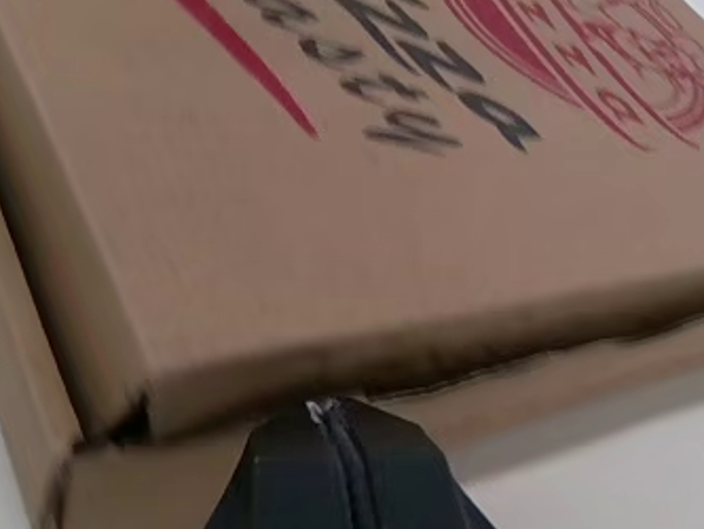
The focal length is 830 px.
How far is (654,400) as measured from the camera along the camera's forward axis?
0.19 m

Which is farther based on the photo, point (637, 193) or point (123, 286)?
point (637, 193)

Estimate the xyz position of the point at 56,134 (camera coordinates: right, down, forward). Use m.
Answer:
(-0.037, -0.016, 0.103)

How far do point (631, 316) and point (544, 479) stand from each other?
46mm

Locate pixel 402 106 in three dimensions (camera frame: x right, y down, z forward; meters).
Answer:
(0.008, -0.026, 0.144)

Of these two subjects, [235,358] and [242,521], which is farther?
[235,358]

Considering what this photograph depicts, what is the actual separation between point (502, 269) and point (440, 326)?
1.8 cm

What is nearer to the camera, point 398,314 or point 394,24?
point 398,314

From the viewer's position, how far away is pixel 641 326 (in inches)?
6.01

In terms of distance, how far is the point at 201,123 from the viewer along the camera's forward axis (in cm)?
11.8

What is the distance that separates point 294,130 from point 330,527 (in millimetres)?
73

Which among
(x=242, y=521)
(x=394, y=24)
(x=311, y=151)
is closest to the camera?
(x=242, y=521)

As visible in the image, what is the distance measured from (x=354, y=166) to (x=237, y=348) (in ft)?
0.15

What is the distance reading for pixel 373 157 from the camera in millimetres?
130

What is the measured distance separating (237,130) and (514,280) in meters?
0.04

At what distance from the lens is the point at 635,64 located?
0.644 ft

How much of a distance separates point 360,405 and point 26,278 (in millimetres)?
50

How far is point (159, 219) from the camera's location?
100mm

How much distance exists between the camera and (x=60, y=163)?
100 mm

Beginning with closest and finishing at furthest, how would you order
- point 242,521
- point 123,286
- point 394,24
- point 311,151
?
point 242,521 < point 123,286 < point 311,151 < point 394,24

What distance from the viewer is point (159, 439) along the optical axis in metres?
0.09

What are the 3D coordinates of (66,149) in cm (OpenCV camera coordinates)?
(-3.6, -1.4, 10.2)

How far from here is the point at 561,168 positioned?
5.96 inches
